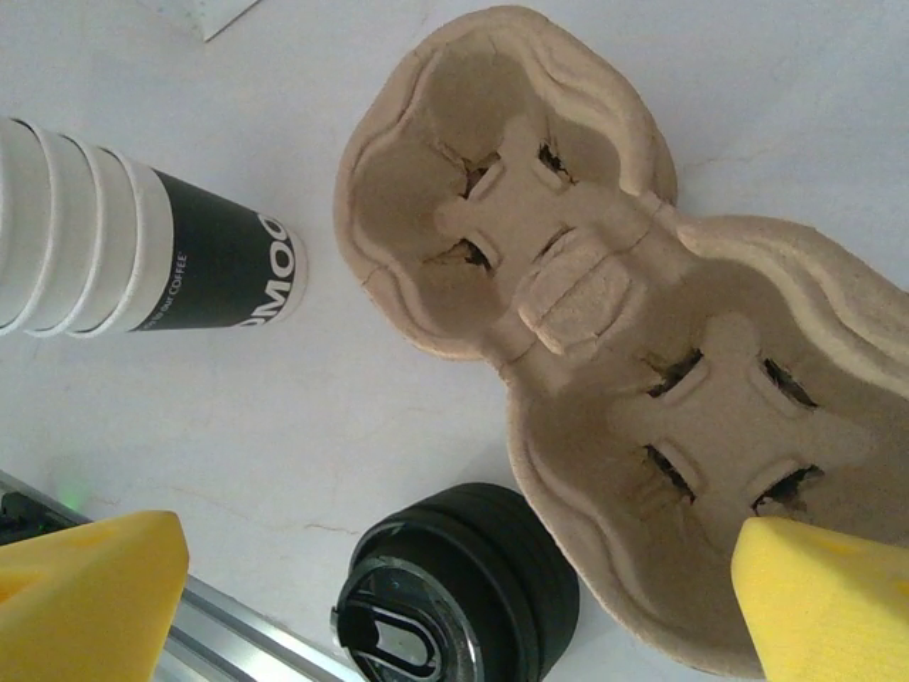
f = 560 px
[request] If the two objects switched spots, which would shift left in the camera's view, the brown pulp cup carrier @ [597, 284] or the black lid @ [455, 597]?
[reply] The brown pulp cup carrier
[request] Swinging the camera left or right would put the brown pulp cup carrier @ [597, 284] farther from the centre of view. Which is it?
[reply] Left
